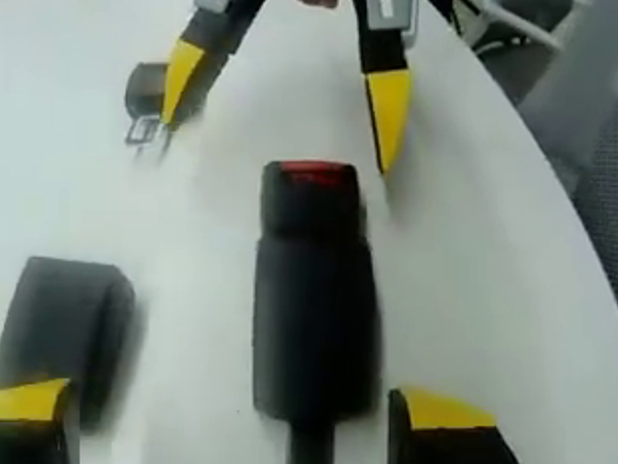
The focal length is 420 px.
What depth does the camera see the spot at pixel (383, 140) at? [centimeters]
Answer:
20.5 centimeters
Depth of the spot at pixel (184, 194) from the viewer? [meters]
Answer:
0.236 meters
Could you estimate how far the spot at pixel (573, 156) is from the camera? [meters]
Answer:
0.272 meters
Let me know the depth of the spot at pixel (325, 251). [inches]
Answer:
7.1 inches
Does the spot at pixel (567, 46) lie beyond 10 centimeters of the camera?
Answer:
yep
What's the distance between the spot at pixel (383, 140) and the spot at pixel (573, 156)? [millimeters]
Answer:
180 millimeters
